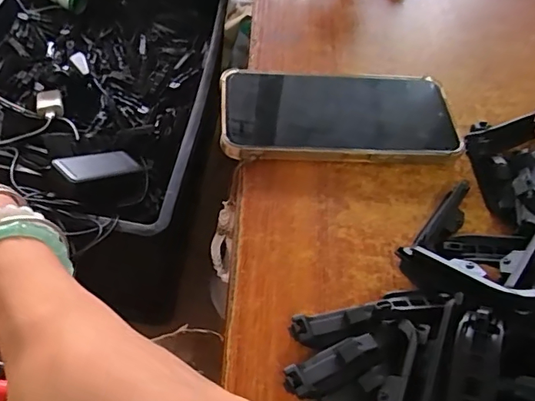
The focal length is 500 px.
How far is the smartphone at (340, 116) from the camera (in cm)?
36.6
